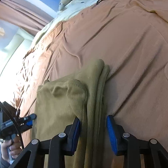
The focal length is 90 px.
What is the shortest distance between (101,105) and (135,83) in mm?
56

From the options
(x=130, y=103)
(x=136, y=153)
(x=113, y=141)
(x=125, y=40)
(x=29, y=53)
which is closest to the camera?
(x=136, y=153)

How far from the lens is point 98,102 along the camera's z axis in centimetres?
12.8

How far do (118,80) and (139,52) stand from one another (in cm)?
5.9

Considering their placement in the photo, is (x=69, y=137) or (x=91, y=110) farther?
(x=91, y=110)

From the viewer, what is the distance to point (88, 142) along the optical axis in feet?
0.33

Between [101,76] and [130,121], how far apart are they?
0.08 meters

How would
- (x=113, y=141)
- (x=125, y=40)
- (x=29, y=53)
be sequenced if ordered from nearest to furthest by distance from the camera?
(x=113, y=141) → (x=125, y=40) → (x=29, y=53)

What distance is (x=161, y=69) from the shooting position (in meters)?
0.09

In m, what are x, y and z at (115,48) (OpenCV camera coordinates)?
(0.059, -0.070, 0.172)

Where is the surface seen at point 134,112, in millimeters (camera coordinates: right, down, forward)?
(59, 32, 98)

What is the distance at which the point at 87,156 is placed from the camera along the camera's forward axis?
0.300 feet

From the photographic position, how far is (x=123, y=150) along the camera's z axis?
5.5 centimetres

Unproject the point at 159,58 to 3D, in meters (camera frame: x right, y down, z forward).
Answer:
(0.103, -0.039, 0.100)

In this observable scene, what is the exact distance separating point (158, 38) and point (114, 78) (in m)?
0.11

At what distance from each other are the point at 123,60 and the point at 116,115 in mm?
88

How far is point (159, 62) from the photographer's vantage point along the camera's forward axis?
0.322 ft

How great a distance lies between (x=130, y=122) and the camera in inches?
3.75

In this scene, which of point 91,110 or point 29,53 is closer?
point 91,110

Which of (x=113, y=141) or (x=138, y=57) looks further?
(x=138, y=57)

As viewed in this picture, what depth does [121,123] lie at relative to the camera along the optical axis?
0.10 m

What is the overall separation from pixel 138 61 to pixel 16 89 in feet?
3.36

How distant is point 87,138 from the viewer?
0.334ft
